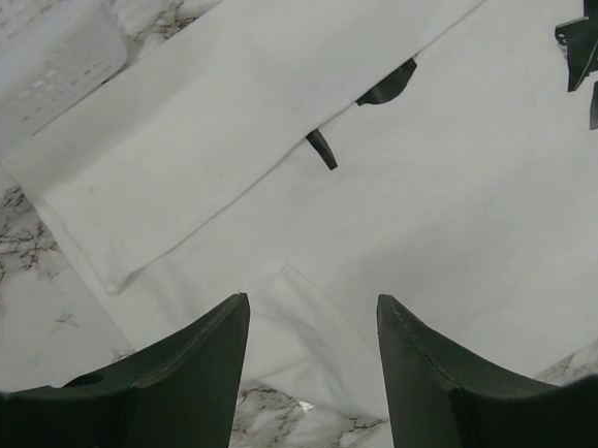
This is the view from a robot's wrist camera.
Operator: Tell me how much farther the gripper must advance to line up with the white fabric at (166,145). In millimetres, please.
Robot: 174 mm
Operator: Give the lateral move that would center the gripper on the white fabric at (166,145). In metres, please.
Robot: 0.114 m left
